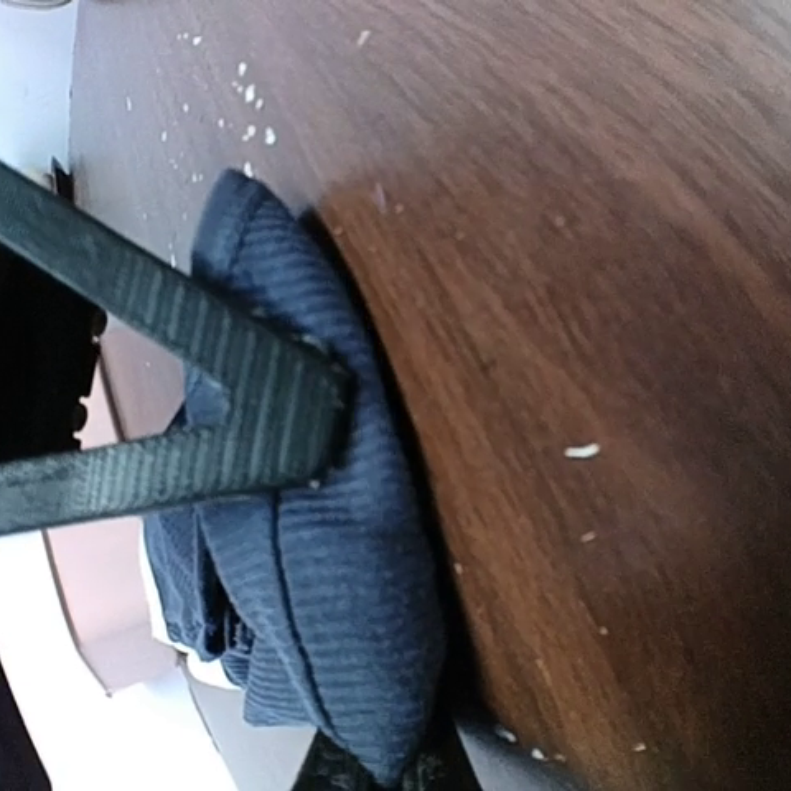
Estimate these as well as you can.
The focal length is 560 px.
### in gripper frame, up/down to the navy cloth @ x=295, y=585, in centimetres? Tell me briefly.
Should be 3.7 centimeters up.

### How far sideways must you move the gripper to be aligned with the navy cloth @ x=295, y=585, in centimetres? Tell me briefly.
1.2 centimeters to the left, more or less.

### the depth at the navy cloth @ x=295, y=585, in centimetres? Tell me briefly.
Its depth is about 7.0 centimeters.

